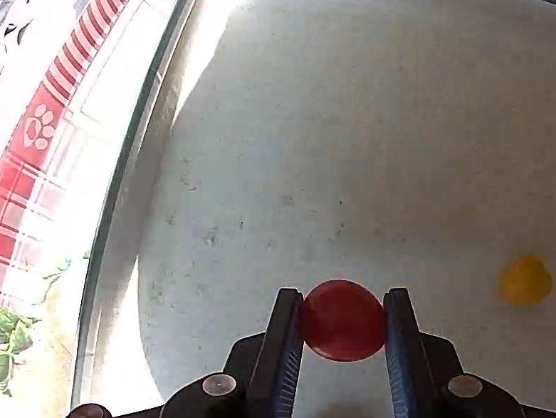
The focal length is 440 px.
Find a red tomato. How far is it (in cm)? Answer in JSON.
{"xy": [341, 318], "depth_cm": 11.2}
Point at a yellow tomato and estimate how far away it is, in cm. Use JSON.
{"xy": [527, 282], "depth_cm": 15.5}
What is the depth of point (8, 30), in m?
0.86
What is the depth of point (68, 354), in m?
0.15
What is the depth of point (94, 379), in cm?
12.9
